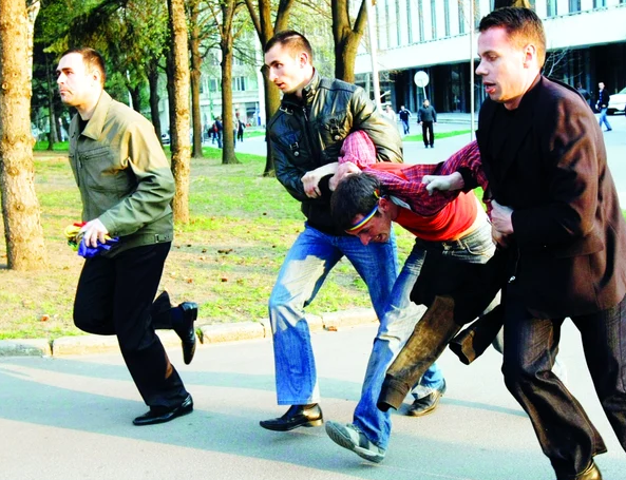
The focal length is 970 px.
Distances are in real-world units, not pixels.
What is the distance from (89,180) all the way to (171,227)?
54 centimetres

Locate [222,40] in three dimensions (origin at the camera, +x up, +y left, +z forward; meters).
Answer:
(6.69, 3.04, 32.69)

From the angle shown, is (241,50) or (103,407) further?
(241,50)

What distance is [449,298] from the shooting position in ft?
14.3

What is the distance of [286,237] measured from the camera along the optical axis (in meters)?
12.2

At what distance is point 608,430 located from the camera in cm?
523

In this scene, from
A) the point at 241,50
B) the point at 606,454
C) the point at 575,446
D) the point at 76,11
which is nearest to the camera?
the point at 575,446

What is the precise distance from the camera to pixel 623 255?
385 centimetres

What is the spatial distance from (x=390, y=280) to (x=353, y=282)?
4.13m

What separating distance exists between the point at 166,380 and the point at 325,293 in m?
3.25

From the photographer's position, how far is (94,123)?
5.57m

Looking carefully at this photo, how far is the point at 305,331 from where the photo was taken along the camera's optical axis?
205 inches

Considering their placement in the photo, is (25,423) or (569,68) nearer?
(25,423)

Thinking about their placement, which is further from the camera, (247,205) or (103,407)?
(247,205)

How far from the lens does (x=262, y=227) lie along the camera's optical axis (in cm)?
1332

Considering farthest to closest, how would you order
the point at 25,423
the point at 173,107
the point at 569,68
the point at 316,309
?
the point at 569,68 → the point at 173,107 → the point at 316,309 → the point at 25,423

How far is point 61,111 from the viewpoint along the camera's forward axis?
64379 millimetres

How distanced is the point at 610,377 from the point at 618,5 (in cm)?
5592

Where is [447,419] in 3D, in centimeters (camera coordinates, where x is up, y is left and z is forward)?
(-103, -77, 556)

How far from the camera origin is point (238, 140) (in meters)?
62.0

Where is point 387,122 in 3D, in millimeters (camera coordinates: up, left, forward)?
(624, -399, 5179)

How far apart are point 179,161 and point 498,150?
33.1 ft

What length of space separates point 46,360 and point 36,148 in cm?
5165
